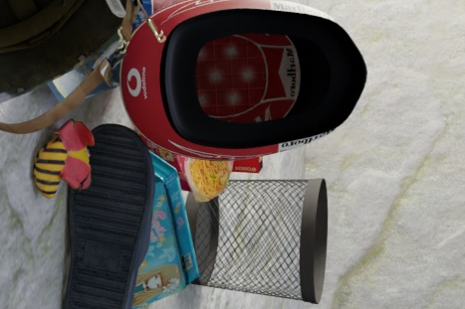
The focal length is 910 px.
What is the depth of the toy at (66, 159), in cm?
99.6
